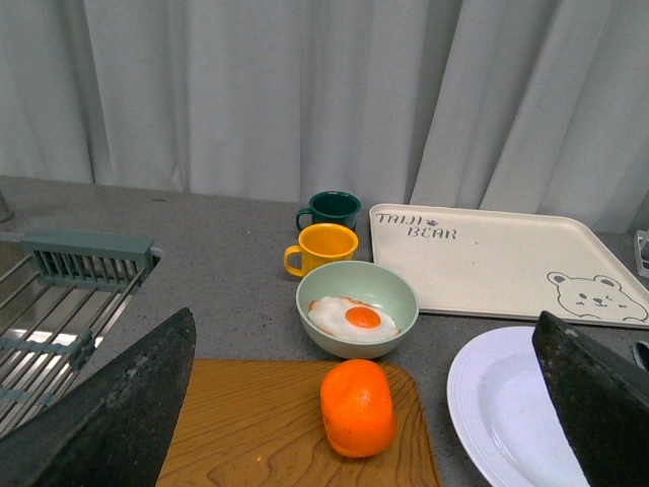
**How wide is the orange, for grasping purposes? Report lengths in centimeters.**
around 5.6 cm

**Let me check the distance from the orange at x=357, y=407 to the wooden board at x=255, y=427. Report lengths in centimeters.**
around 10.3 cm

